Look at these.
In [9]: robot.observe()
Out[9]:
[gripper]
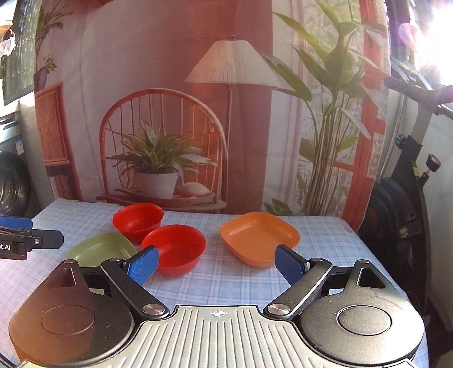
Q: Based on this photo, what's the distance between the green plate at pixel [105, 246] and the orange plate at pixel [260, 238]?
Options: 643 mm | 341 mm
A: 341 mm
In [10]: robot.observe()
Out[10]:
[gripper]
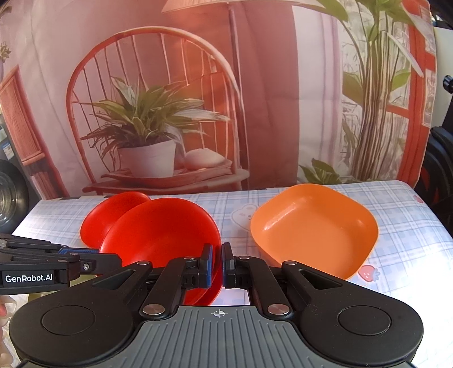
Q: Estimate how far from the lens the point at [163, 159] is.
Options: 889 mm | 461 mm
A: 461 mm
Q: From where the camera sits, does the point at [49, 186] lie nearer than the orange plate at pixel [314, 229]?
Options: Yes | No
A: No
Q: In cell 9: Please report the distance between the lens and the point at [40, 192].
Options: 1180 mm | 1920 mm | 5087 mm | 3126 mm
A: 1180 mm
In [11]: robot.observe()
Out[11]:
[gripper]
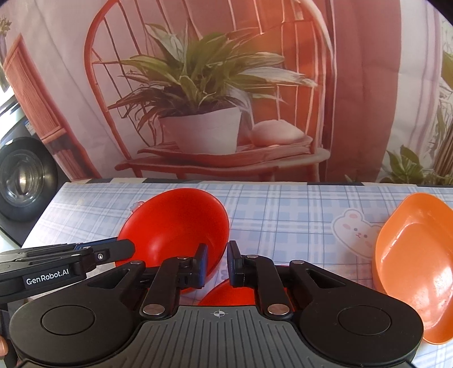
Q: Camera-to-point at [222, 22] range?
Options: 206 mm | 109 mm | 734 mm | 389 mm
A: 206 mm
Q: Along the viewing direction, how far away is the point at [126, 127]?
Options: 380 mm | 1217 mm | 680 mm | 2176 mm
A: 380 mm
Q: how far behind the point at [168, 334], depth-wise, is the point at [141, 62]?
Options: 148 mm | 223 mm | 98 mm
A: 223 mm
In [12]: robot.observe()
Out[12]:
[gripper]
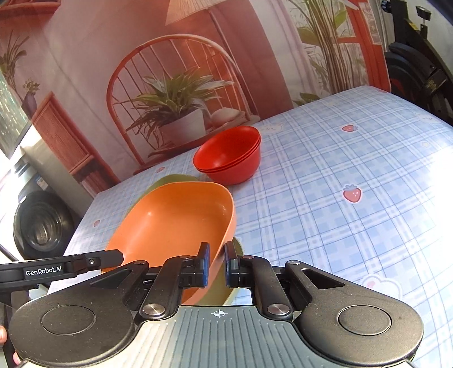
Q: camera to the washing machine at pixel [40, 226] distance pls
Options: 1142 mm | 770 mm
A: 1142 mm
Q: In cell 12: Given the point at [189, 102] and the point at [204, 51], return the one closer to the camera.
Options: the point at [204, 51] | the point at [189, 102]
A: the point at [204, 51]
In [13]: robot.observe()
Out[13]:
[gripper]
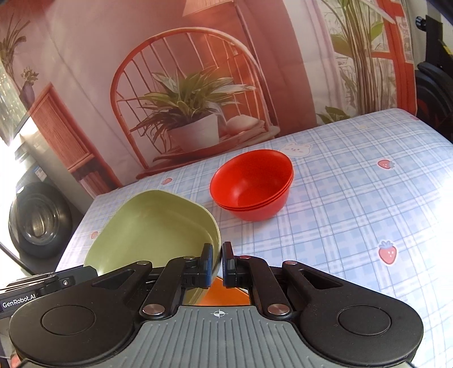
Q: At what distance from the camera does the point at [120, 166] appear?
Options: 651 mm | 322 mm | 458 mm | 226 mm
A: 651 mm
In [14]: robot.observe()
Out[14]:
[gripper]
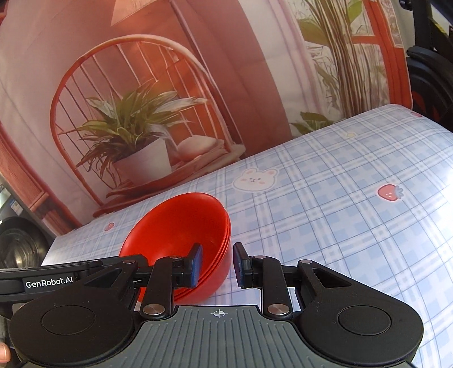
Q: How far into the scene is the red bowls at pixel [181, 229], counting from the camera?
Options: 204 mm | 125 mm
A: 204 mm
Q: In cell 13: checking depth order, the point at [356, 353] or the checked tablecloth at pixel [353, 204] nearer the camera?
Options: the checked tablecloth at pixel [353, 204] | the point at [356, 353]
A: the point at [356, 353]
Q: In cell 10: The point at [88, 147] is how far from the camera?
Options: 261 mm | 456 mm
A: 456 mm
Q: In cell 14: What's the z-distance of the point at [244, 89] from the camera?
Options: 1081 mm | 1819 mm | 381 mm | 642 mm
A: 381 mm
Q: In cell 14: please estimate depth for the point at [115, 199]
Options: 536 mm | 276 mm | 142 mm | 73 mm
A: 536 mm
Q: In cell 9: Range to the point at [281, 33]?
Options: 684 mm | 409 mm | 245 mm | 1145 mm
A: 409 mm
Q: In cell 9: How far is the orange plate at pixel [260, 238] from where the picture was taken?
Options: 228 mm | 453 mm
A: 453 mm
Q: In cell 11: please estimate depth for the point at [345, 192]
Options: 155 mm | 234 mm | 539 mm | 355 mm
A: 234 mm
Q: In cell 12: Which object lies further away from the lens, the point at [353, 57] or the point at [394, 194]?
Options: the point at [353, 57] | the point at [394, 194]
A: the point at [353, 57]
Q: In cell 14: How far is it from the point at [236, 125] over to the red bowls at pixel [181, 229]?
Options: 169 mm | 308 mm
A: 308 mm
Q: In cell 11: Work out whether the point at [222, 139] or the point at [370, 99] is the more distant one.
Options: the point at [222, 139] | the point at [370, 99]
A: the point at [222, 139]
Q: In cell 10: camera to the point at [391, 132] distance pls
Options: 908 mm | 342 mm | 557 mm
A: 342 mm
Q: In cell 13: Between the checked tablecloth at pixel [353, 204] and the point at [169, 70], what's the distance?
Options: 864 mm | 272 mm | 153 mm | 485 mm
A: 485 mm
